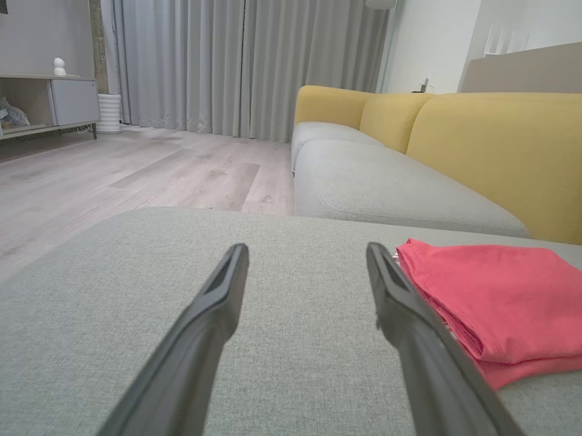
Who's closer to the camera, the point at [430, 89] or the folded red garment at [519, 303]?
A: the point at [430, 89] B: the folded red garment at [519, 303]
B

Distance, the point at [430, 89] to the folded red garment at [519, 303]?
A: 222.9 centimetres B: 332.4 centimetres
A

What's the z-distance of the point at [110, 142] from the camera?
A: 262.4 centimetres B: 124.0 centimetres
A

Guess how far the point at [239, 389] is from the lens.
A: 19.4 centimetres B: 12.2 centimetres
A

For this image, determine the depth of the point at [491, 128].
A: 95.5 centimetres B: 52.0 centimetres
A

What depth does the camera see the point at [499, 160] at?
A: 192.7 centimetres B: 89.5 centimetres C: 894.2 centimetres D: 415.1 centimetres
B

